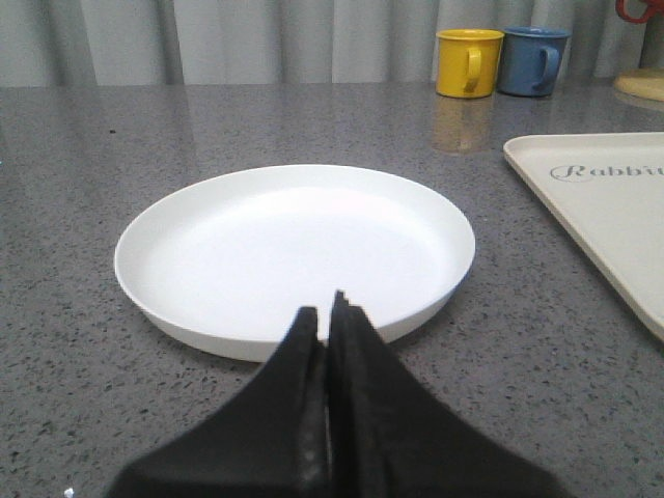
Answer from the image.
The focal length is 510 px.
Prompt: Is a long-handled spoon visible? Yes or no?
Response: no

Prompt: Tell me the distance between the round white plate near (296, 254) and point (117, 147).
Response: approx. 0.258 metres

